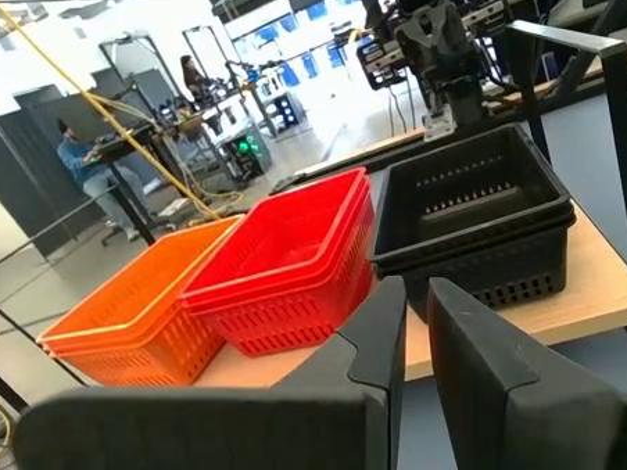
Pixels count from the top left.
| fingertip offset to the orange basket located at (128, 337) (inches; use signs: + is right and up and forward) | [-6.8, -4.5, +6.0] |
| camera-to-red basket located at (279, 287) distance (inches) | 10.9 |
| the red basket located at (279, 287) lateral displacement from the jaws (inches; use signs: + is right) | -2.7 |
